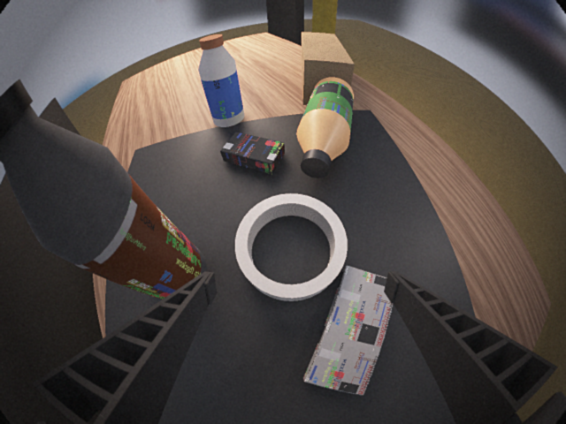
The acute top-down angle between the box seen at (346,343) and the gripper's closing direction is 69 deg.
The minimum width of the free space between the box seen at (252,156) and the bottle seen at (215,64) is 4.3 cm.
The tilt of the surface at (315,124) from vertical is 54 deg.
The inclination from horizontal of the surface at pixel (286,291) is 0 deg.
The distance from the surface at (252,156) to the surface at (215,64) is 13.2 cm.
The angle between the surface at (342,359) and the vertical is 90 deg.
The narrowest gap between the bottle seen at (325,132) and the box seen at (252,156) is 1.7 cm.
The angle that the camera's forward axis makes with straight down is 30 deg.
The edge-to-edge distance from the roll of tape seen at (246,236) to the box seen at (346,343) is 0.4 cm.
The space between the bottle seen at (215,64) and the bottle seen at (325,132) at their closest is 9.8 cm.
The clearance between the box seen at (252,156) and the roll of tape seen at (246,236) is 4.6 cm.
